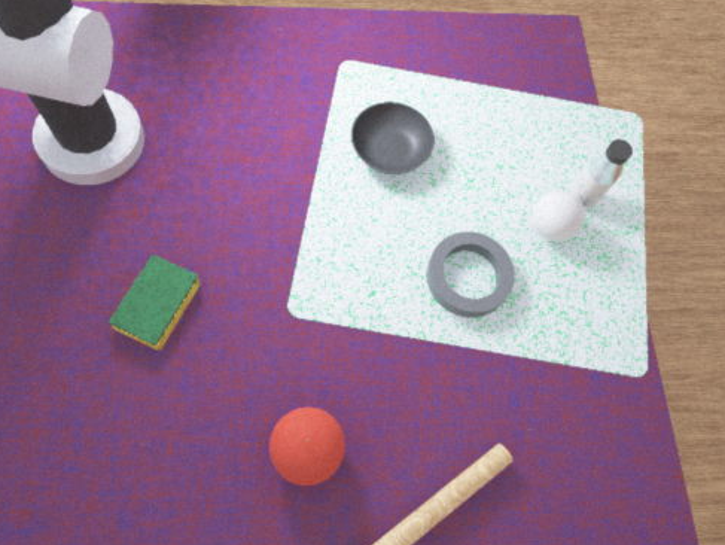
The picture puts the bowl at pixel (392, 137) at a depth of 37 inches.
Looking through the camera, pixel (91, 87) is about 29 inches away.
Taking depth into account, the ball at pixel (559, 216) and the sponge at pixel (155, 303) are 20 inches apart.
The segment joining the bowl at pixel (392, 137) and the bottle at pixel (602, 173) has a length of 11 inches.
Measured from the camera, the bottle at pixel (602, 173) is 32 inches away.
